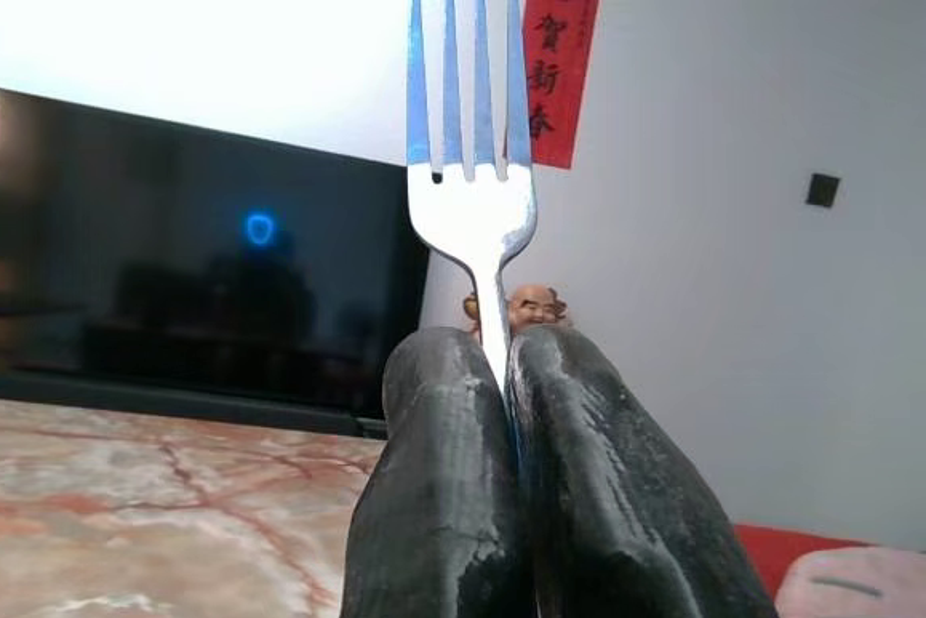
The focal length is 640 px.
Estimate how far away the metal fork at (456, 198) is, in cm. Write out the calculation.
Physical span ~ 2.2 cm
Edge pixels: (410, 200), (535, 197)
Apparent span = sqrt((535 - 410)**2 + (200 - 197)**2) = 125 px
Distance from the camera = focal length * physical span / apparent span = 640 * 2.2 / 125 = 11.3 cm
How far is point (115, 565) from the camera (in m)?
0.49
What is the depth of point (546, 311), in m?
1.56
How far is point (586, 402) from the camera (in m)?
0.07
